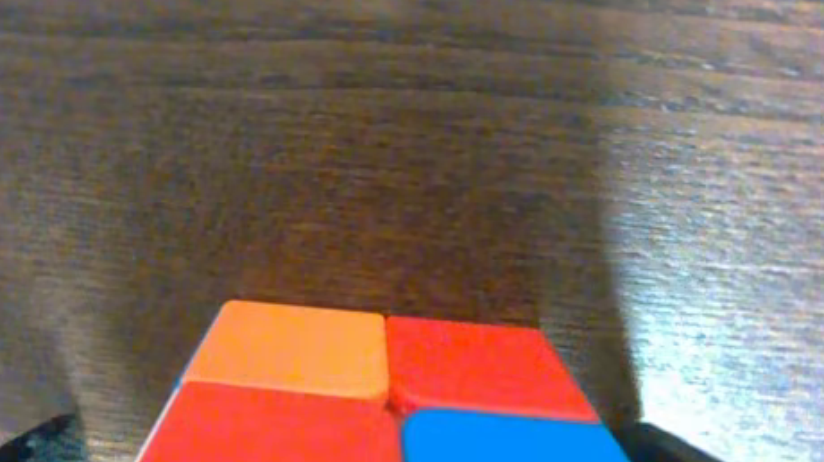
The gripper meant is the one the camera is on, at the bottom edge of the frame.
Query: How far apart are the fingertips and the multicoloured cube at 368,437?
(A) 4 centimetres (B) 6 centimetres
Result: (A)
